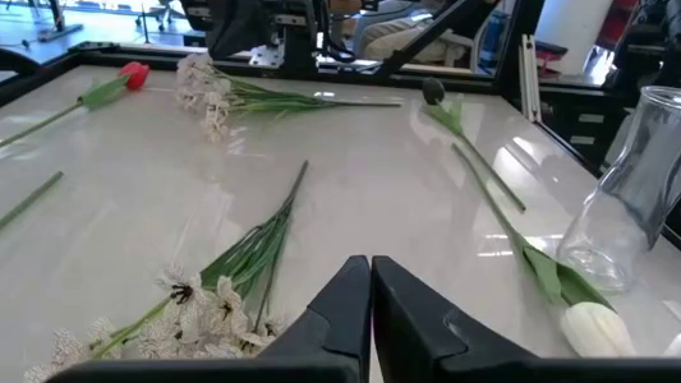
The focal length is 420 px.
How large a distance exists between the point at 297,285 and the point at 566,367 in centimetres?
26.8

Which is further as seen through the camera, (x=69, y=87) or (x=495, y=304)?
(x=69, y=87)

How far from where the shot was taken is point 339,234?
0.349m

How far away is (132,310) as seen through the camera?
0.257 meters

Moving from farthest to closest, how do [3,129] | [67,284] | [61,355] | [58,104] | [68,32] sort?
[68,32], [58,104], [3,129], [67,284], [61,355]

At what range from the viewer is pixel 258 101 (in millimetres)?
553

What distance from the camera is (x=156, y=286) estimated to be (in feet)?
0.908

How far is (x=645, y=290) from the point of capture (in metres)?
0.328

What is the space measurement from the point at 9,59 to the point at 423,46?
0.610 m

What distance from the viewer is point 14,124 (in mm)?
459

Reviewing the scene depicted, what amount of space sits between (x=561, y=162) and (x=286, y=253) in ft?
1.279

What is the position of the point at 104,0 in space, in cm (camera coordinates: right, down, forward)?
(-230.0, -185.6, 399.1)

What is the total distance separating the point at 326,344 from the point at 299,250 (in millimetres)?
267

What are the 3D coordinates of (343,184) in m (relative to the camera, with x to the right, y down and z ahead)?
(0.002, -0.007, 0.422)

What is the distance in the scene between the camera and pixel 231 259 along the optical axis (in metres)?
0.293

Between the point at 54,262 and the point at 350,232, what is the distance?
8.76 inches

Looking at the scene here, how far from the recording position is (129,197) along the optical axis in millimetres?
362

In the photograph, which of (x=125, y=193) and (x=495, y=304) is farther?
(x=125, y=193)

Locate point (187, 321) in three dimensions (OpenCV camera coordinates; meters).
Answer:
(-0.079, 0.066, 0.207)

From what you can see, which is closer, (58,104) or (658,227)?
(658,227)

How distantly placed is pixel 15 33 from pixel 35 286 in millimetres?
4535

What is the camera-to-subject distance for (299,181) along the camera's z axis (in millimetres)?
413

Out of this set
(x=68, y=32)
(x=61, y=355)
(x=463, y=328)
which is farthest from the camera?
(x=68, y=32)
